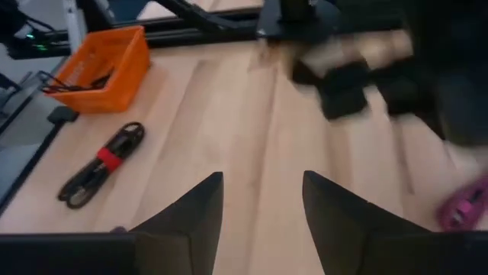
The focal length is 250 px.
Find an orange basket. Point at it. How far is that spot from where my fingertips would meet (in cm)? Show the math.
Where the fingertips would meet: at (266, 181), depth ≈ 10.9 cm
Orange basket: at (112, 53), depth ≈ 45.1 cm
Ahead = object depth - fingertip depth = 45.1 - 10.9 = 34.2 cm
Right of the fingertips ≈ -24.9 cm
Down from the fingertips ≈ -17.6 cm
Straight-line distance = √(ahead² + right² + down²) = √(34.2² + (-24.9)² + (-17.6)²) = 45.8 cm
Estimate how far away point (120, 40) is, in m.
0.431
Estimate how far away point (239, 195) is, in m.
0.267
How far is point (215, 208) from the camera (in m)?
0.081
